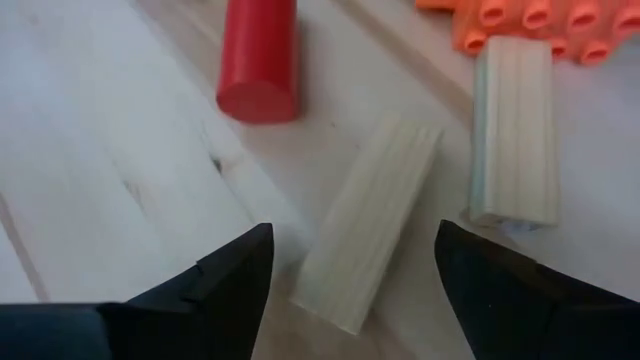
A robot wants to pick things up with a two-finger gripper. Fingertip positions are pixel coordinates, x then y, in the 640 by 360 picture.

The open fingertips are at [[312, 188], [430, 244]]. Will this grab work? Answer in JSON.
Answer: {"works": true}

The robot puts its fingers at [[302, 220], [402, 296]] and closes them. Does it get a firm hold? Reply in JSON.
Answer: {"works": true}

